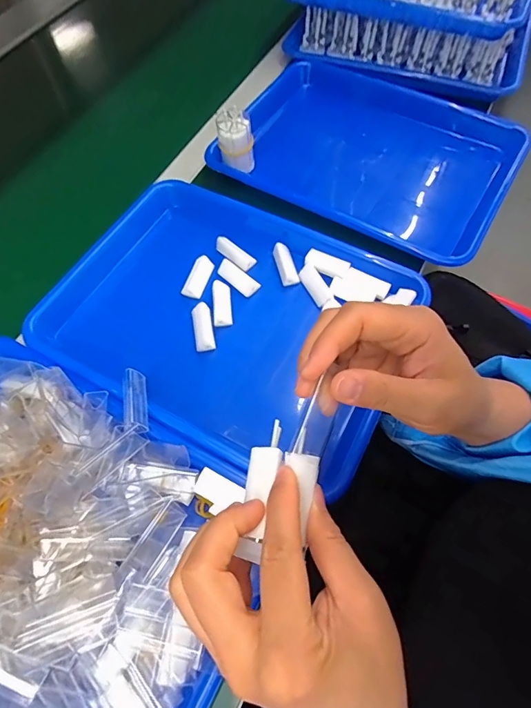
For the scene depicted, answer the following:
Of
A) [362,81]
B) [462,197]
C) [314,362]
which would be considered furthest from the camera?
[362,81]

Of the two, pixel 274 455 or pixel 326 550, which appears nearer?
pixel 326 550

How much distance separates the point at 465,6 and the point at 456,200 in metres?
0.250

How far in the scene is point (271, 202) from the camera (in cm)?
49.2

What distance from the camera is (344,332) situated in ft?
0.678

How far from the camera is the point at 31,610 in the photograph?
264mm

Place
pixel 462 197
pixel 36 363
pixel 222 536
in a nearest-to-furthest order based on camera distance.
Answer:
pixel 222 536, pixel 36 363, pixel 462 197

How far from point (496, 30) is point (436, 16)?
0.074 meters

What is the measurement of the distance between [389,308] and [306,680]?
16.4 cm

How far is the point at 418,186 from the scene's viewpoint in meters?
0.489

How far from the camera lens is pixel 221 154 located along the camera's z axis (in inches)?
19.14

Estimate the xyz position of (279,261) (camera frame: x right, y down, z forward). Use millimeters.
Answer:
(15, -97, 428)

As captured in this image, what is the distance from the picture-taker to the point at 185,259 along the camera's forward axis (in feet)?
1.514

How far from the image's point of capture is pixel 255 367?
1.289 feet

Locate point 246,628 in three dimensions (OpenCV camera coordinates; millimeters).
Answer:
(-8, 111, 165)

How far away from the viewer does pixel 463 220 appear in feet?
1.582

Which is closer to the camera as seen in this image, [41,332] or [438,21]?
[41,332]

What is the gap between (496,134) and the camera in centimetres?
51.4

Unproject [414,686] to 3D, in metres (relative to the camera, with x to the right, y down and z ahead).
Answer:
(0.081, 0.182, 0.222)

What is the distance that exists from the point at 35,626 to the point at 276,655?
0.617 feet

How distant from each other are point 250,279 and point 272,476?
25.9 centimetres

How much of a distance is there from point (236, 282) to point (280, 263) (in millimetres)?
51

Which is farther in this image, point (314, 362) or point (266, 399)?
point (266, 399)
